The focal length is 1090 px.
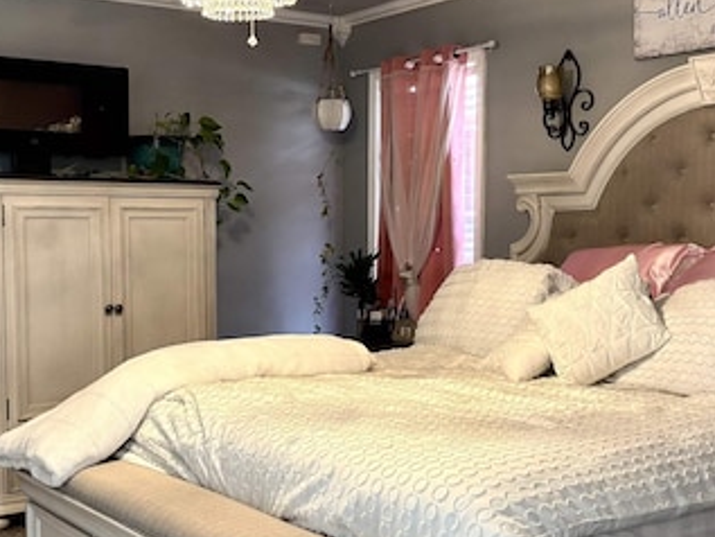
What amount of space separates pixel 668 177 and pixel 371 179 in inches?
75.8

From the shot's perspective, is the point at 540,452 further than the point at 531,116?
No

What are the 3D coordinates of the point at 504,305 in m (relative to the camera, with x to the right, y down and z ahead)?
(0.51, 0.13, 3.85)

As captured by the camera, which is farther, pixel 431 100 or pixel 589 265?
pixel 431 100

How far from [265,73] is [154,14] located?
0.65 m

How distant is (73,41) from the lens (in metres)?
4.88

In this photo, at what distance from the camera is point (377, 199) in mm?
5548

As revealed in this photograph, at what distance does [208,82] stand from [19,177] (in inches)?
51.3

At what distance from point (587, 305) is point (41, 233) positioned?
2.24 metres

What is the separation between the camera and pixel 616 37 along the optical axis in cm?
430

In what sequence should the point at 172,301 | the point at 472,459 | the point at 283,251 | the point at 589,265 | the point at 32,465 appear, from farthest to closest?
1. the point at 283,251
2. the point at 172,301
3. the point at 589,265
4. the point at 32,465
5. the point at 472,459

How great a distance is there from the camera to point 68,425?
3066mm

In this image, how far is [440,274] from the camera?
5.10m

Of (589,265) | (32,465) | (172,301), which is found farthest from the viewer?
(172,301)

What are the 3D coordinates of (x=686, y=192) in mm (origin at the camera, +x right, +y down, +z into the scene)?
(1169, -266, 3934)

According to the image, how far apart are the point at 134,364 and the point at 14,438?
16.7 inches

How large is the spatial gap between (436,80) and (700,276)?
6.09 ft

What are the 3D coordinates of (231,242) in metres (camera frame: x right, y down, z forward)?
(-0.63, -0.13, 5.42)

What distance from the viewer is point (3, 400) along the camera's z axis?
429 centimetres

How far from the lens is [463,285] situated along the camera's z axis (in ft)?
13.5

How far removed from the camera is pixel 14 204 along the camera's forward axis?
4265 mm

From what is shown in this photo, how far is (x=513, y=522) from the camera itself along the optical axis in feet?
6.52
